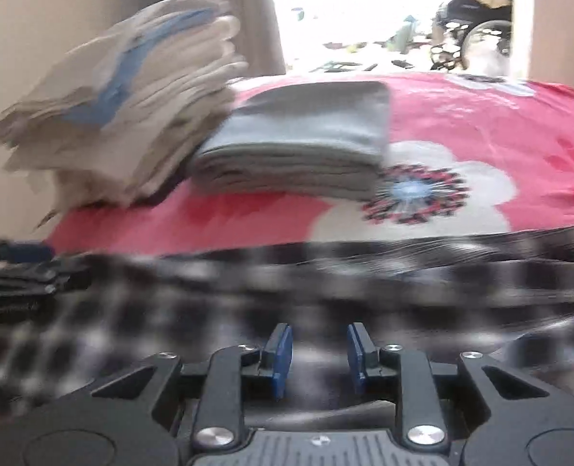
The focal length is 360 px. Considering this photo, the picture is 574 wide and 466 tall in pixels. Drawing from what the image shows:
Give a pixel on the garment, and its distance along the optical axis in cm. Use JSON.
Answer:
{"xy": [421, 297], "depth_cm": 25.3}

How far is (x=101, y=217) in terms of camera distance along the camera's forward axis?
1.466 ft

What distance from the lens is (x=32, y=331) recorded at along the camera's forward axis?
0.290 m

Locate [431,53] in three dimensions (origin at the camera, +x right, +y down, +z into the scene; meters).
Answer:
(0.870, -1.139, 1.920)

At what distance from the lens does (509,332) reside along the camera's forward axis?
0.211m

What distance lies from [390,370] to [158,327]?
232 mm

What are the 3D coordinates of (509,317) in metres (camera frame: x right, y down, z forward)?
(0.161, 0.061, 0.221)

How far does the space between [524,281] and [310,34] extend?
2129mm

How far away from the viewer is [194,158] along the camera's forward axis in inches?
17.06

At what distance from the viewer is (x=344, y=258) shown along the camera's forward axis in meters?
0.307

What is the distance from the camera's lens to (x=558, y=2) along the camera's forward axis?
1.003 meters

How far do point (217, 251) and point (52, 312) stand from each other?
191 mm

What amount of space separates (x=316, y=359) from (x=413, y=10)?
237.5cm

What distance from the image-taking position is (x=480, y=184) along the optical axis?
37.4 centimetres

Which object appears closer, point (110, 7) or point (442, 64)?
point (110, 7)

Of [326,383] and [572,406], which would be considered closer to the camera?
[572,406]

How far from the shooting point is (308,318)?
0.258 meters

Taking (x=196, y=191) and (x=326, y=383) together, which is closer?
(x=326, y=383)
